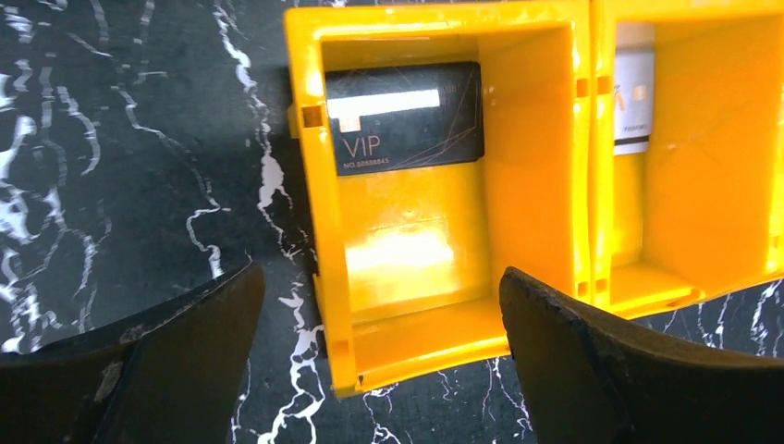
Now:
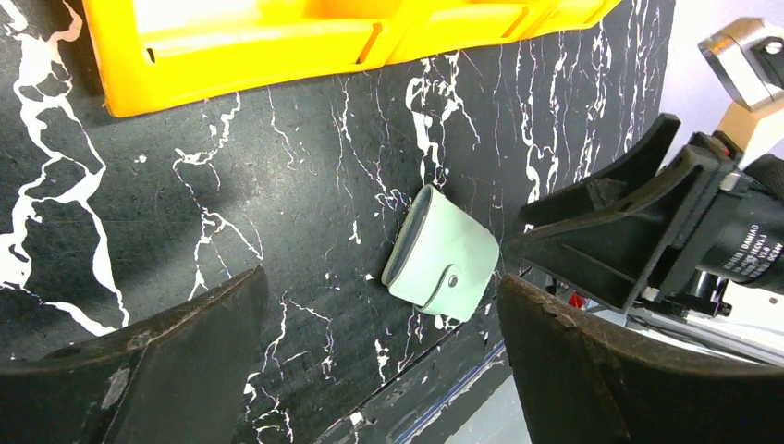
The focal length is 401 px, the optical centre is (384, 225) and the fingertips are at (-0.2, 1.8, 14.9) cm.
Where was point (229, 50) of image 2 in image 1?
[409, 367]
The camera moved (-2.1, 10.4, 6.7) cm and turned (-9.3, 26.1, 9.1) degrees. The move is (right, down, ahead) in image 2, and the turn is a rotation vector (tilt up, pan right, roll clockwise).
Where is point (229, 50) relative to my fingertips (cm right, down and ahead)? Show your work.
In image 1: (409, 367)
Lens distortion: small
Corrected for the turn = (409, 367) rotated by (9.3, -26.1, -9.1) degrees = (240, 312)
Disparity in y = 312 - 50 = 262 px
Pixels from centre = 312 - 225 = 87 px
Depth = (focal length * move down - pixels from centre * move ahead) / disparity = (401 * 10.4 - 87 * 6.7) / 262 = (4170.4 - 582.9) / 262 = 3587.5 / 262 = 13.7 cm
Right of the camera: about -5.4 cm
Down from the camera: about -6.1 cm
Offset = (right, down, depth) - fingertips = (-5.4, -6.1, 13.7) - (-0.2, 1.8, 14.9) = (-5.2, -7.9, -1.2) cm
Would the fingertips close on that exact spot? no
